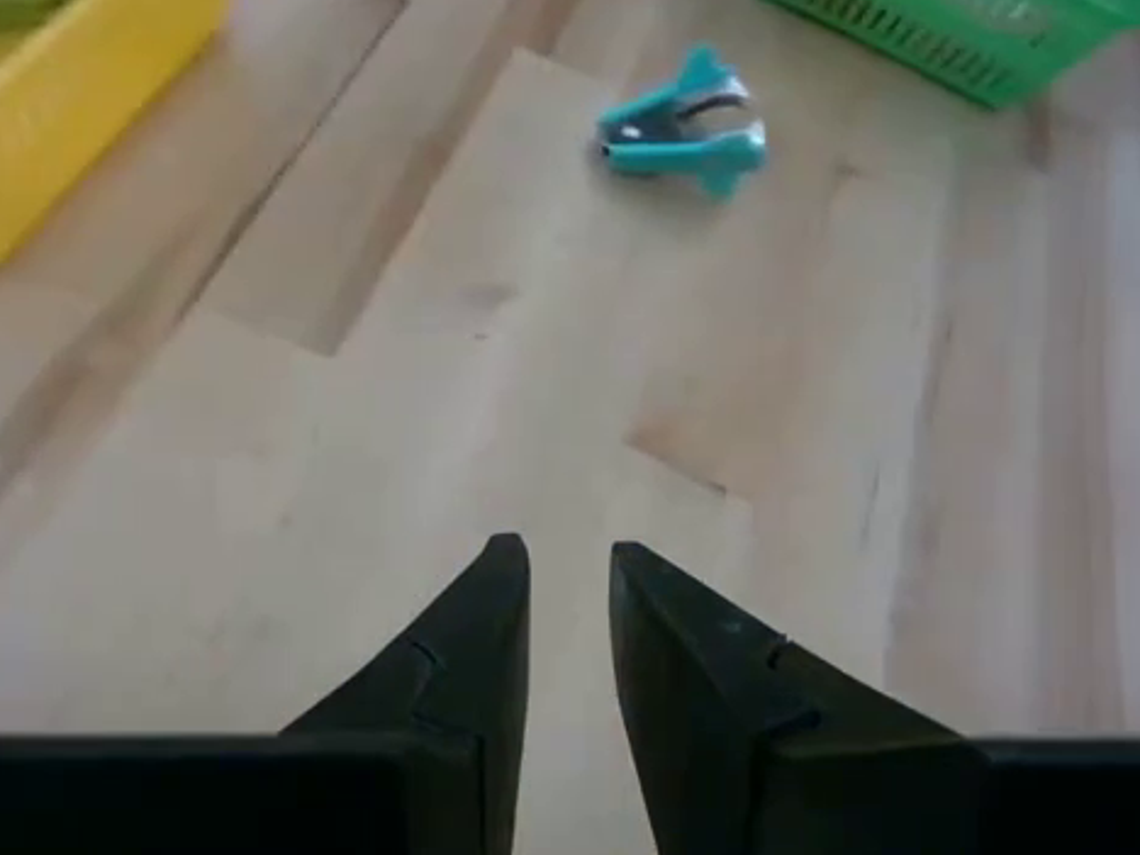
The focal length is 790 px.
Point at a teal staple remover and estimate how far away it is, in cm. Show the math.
Pixel: (656, 140)
Edges: (653, 93), (728, 195)
Apparent size = √((728 − 653)² + (195 − 93)²) = 127 px
Physical size ≈ 4.6 cm
Depth = focal length × physical size ÷ apparent size = 790 × 4.6 ÷ 127 = 28.6 cm
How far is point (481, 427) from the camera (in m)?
0.24
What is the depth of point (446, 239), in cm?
26.4
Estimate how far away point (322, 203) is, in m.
0.26
